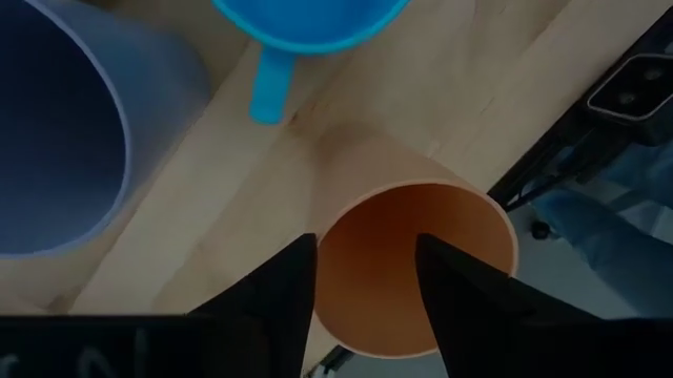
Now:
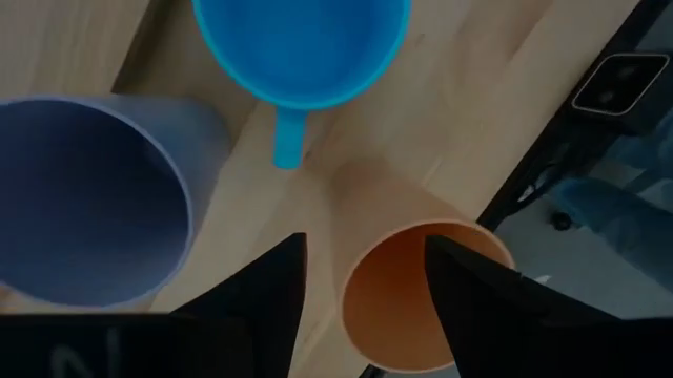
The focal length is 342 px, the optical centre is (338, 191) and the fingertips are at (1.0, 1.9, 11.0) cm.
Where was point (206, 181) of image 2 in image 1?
[169, 126]
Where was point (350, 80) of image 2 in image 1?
[351, 28]
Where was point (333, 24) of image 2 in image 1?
out of view
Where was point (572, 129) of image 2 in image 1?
[580, 131]
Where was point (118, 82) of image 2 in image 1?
out of view
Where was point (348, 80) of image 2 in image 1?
[349, 29]
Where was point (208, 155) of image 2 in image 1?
[178, 101]
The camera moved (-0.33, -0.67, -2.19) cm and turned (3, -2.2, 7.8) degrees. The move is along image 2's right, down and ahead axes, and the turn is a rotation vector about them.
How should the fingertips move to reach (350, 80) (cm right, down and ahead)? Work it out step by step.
Match in image 1: (351, 28)
Lens distortion: small
With the camera's turn undone = (351, 28) rotated by (-3, 2.2, -7.8) degrees = (343, 48)
Disparity in y = 48 − 80 = -32 px
Pixels from centre = 48 − 191 = -143 px
Depth = (focal length × move down − pixels from centre × move ahead) / disparity = (342 × (-0.67) − (-143) × (-2.19)) / (-32) = (-229.14 − 313.17) / (-32) = -542.31 / (-32) = 16.9 cm
Right of the camera = (x − centre x) × depth / focal length = (350 − 338) × 16.9 / 342 = 0.6 cm
Down from the camera = (y − centre y) × depth / focal length = (80 − 191) × 16.9 / 342 = -5.5 cm
From the fingertips = (right, down, depth) − fingertips = (0.6, -5.5, 16.9) − (1.0, 1.9, 11.0) = (-0.4, -7.4, 5.9) cm
Between the fingers? no
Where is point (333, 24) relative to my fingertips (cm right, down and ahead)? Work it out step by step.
Match in image 1: out of view, so can't triangulate
Depth by eye ≈ 21.9 cm
Right of the camera = (x − centre x) × depth / focal length = (333 − 338) × 21.9 / 342 = -0.3 cm
Down from the camera = (y − centre y) × depth / focal length = (24 − 191) × 21.9 / 342 = -10.7 cm
From the fingertips = (right, down, depth) − fingertips = (-0.3, -10.7, 21.9) − (1.0, 1.9, 11.0) = (-1.3, -12.6, 10.9) cm
Between the fingers? no
